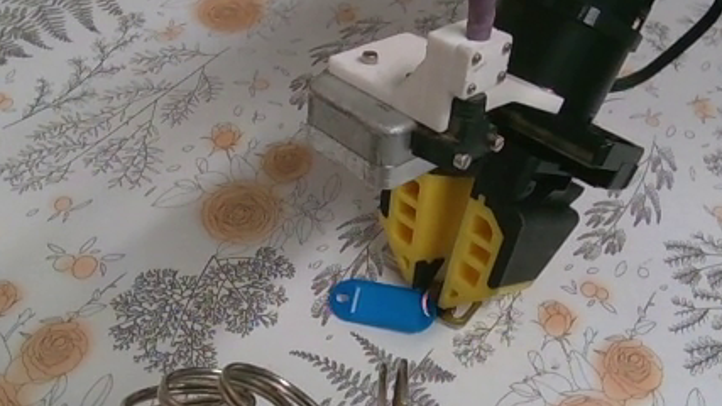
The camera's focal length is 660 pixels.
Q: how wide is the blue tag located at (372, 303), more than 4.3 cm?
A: no
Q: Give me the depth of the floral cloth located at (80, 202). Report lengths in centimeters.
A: 33.1
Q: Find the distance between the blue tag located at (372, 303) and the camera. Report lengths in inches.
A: 11.7
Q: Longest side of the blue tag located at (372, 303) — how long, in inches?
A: 1.9
